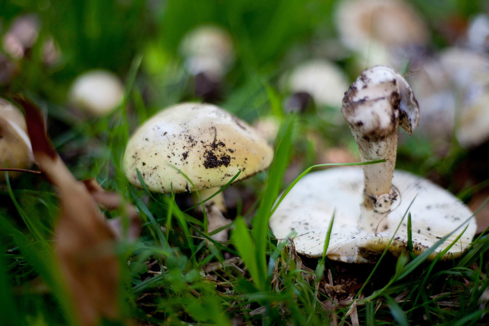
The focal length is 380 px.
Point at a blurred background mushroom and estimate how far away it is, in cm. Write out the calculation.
Position in the image: (208, 59)
Edge pixels: (207, 26), (208, 101)
Size in pixels = sqrt((208 - 207)^2 + (101 - 26)^2) = 75 px
True size: about 7.2 cm
Distance from the camera = focal length * true size / size in pixels = 380 * 7.2 / 75 = 36.5 cm
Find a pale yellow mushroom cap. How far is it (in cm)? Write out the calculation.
Position in the image: (194, 149)
Edge pixels: (125, 154), (267, 145)
Size in pixels = sqrt((267 - 125)^2 + (154 - 145)^2) = 142 px
True size: about 6.3 cm
Distance from the camera = focal length * true size / size in pixels = 380 * 6.3 / 142 = 16.9 cm
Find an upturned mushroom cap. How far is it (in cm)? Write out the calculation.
Position in the image: (347, 210)
Edge pixels: (274, 213), (475, 221)
Size in pixels = sqrt((475 - 274)^2 + (221 - 213)^2) = 201 px
True size: about 9.7 cm
Distance from the camera = focal length * true size / size in pixels = 380 * 9.7 / 201 = 18.3 cm
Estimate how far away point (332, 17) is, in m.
0.451
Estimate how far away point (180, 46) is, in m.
0.371
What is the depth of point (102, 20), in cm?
33.0
